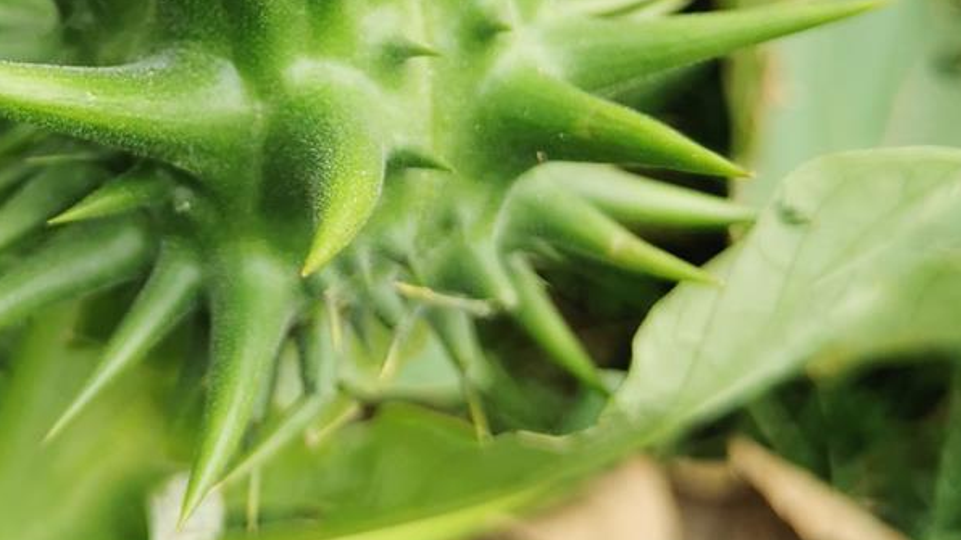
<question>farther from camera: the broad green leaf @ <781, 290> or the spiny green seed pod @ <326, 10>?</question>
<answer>broad green leaf</answer>
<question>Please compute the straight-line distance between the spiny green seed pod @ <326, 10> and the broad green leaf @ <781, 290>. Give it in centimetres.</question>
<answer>4.4</answer>
